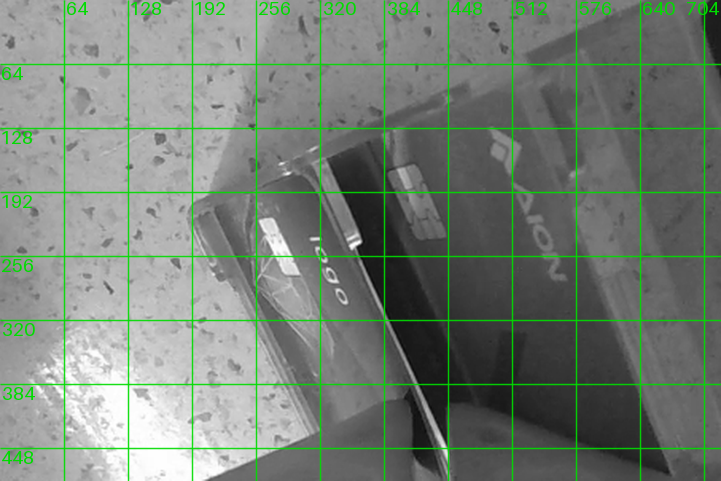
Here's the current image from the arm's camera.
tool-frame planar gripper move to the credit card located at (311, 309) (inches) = left by 0.8 / up by 0.3
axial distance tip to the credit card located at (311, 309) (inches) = 0.9
